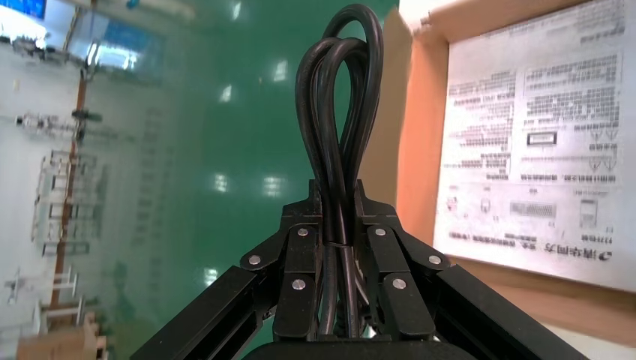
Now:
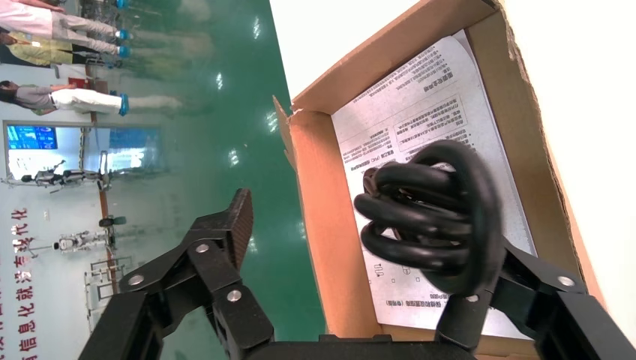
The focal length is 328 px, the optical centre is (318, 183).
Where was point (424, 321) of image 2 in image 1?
[466, 246]
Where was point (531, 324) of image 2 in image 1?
on the gripper
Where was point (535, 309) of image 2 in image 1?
on the gripper
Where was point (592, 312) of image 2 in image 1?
on the gripper
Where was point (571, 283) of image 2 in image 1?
on the gripper
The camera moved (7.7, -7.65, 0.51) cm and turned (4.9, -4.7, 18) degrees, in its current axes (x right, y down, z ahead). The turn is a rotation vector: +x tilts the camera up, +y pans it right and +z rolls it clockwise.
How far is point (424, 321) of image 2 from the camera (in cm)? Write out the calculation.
Same point in image 1: (466, 246)
Lens distortion: small
Without the rotation = (466, 246) rotated by (-4.9, 4.7, -18) degrees = (519, 222)
Disparity in y = 222 - 321 = -99 px
Pixels from centre = 222 - 183 = 39 px
Depth = (focal length * move down - pixels from centre * move ahead) / disparity = (328 * (-7.65) - 39 * 0.51) / (-99) = (-2509.2 - 19.89) / (-99) = -2529.09 / (-99) = 25.5 cm
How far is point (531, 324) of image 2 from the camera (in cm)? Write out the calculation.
Same point in image 1: it moves with the camera, so can't triangulate
Depth: about 10.1 cm
